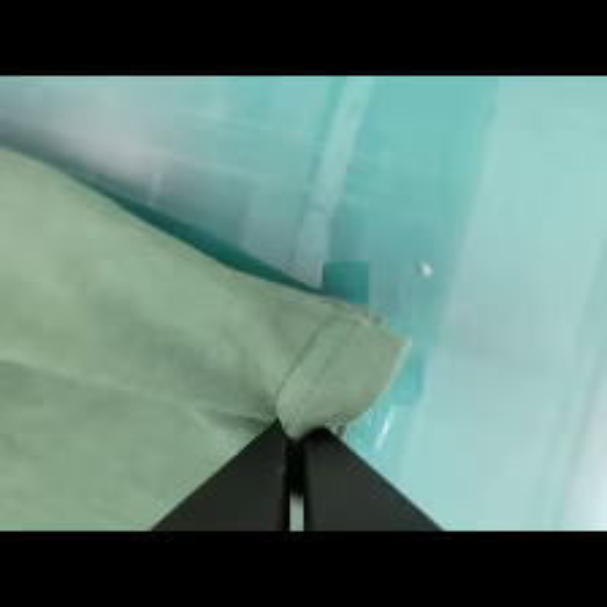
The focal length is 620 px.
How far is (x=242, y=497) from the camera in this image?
11.7 centimetres

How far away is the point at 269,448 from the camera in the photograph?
0.143 m

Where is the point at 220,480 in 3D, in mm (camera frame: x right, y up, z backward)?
(-9, -29, -126)

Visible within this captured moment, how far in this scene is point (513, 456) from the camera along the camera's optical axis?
25.3cm

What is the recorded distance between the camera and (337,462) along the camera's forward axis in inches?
5.38

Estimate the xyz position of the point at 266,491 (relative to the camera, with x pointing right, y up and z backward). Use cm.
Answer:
(0.1, -3.0, -11.9)

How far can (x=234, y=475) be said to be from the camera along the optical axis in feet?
0.417

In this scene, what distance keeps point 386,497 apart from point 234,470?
3.3 cm

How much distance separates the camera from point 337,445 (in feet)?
0.479

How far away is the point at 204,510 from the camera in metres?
0.111

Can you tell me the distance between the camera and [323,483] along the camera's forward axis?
126mm

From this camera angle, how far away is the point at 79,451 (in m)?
0.230

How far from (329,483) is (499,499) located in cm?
15.7

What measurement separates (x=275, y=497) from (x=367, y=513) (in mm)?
17

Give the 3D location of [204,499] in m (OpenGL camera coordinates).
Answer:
(-0.011, -0.030, -0.115)

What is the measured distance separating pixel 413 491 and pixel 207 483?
150 millimetres

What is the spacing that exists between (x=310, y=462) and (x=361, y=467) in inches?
0.46
